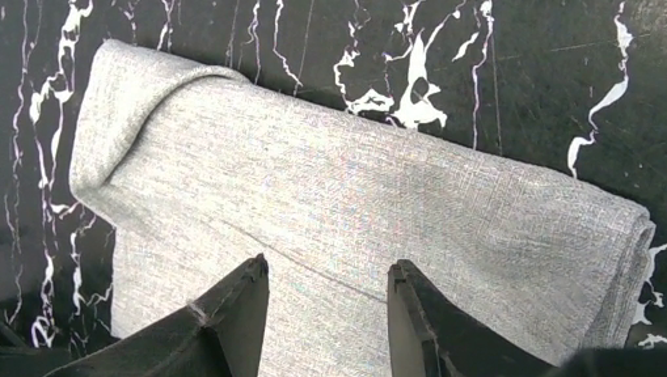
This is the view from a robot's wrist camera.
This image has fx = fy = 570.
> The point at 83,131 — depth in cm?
28.6 cm.
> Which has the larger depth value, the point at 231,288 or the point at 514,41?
The point at 514,41.
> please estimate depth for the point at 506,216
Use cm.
17.4 cm.
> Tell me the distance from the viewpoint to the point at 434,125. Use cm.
20.4 cm.
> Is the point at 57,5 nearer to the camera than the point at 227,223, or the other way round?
The point at 227,223.
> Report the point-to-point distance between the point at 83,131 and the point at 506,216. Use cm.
21.3 cm.
